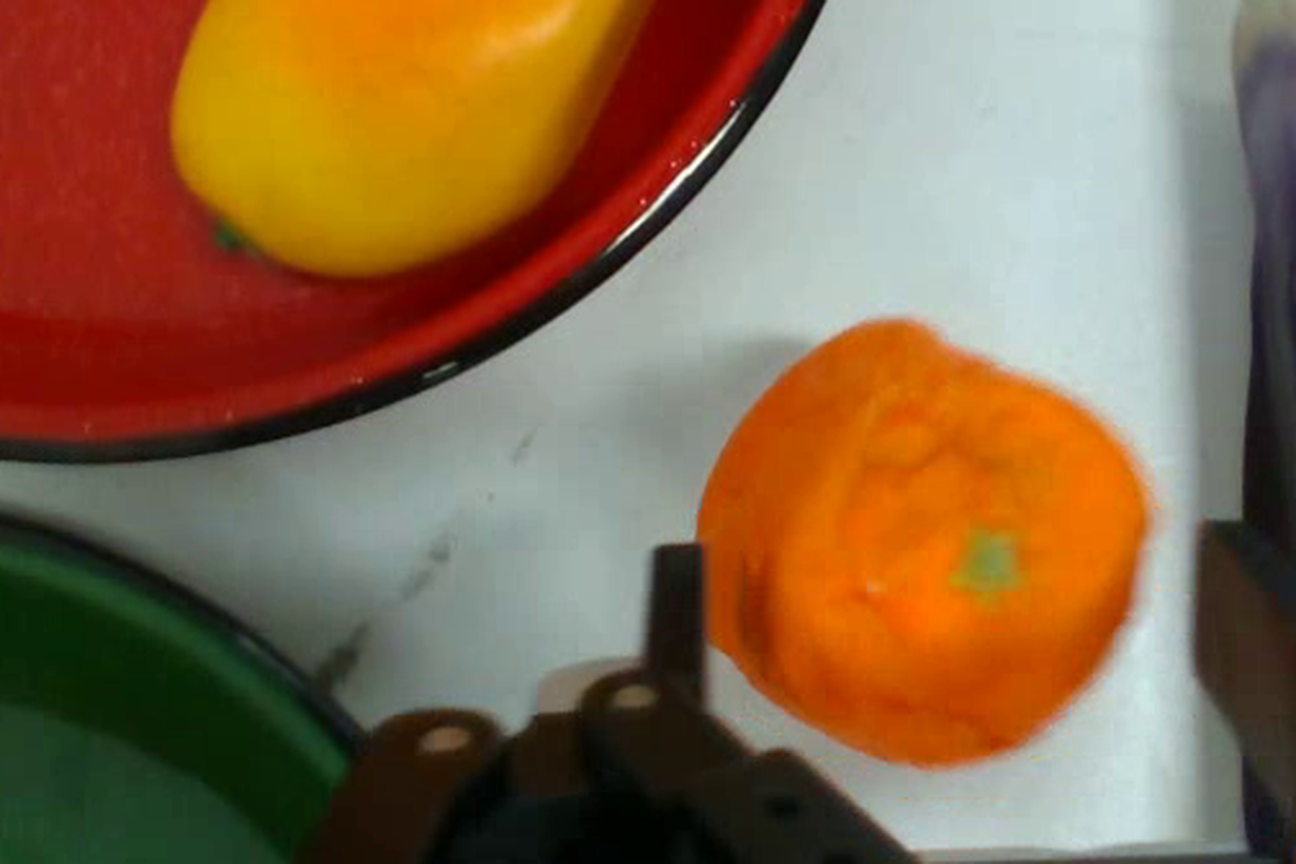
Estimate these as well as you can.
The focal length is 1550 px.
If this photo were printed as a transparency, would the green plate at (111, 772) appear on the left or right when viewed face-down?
Right.
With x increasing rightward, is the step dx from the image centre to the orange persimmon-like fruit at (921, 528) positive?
Yes.
